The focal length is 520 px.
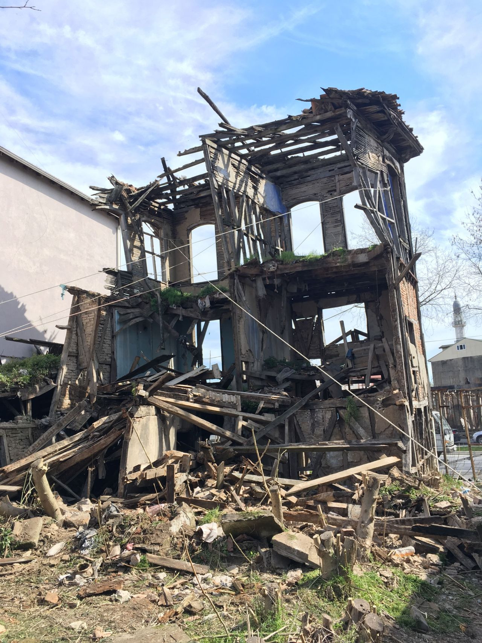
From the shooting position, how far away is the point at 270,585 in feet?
18.3

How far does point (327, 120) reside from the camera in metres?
15.7

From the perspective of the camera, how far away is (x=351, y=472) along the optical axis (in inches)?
376

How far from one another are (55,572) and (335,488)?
509cm

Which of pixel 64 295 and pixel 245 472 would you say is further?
pixel 64 295

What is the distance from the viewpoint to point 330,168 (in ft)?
59.2

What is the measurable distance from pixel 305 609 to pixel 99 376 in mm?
11602

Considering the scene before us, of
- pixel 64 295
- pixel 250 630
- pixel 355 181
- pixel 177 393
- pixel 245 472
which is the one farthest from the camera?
pixel 64 295

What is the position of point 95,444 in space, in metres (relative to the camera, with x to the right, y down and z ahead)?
(-3.01, 2.55, 10.68)

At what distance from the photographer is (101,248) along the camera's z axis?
2342 cm

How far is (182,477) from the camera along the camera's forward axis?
972 centimetres

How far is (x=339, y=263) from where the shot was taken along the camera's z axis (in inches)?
596

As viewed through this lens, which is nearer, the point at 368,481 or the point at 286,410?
the point at 368,481

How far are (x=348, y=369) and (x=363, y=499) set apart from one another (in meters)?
8.19

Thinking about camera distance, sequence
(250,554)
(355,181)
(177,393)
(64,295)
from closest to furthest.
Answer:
(250,554), (177,393), (355,181), (64,295)

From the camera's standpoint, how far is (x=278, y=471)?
1270 centimetres

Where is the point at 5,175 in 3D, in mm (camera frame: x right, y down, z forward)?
(-8670, -5369, 18969)

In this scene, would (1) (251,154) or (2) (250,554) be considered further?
(1) (251,154)

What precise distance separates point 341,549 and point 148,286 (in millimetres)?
14264

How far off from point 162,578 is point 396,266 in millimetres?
11316

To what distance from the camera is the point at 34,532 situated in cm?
812

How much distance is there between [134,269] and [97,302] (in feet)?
11.6

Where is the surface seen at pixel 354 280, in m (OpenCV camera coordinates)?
(3.78, -1.38, 17.20)
